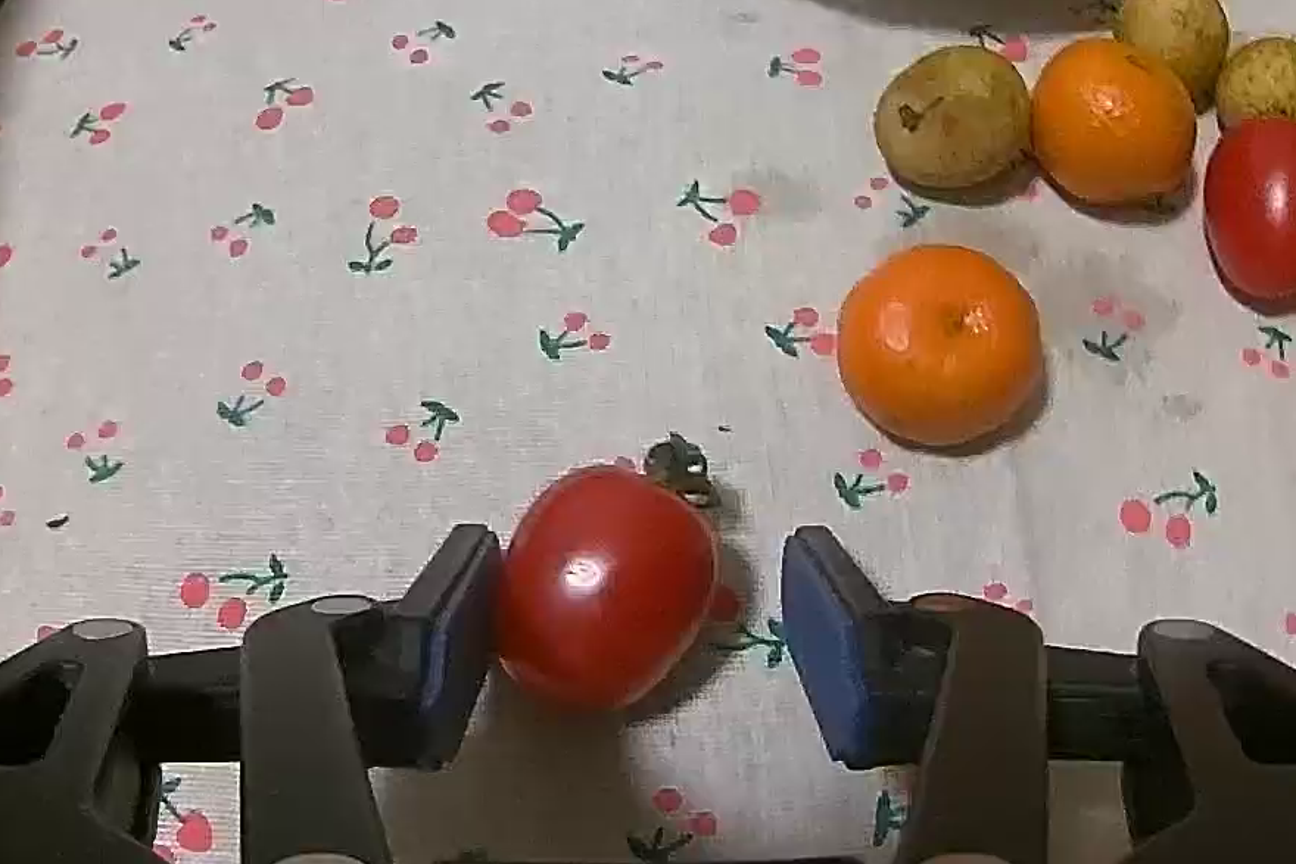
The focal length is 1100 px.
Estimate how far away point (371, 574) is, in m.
0.174
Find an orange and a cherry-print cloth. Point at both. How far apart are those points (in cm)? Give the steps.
Orange: pixel (943, 352), depth ≈ 17.1 cm
Cherry-print cloth: pixel (386, 159), depth ≈ 22.5 cm
Difference in the image plane ≈ 10.9 cm
Depth difference = 22.5 - 17.1 = 5.4 cm
Total distance = √(difference in the image plane² + depth difference²) = √(10.9² + 5.4²) = 12.2 cm
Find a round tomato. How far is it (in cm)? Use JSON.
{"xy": [1270, 193], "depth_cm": 18.4}
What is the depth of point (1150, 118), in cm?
19.3
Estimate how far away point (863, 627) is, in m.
0.110
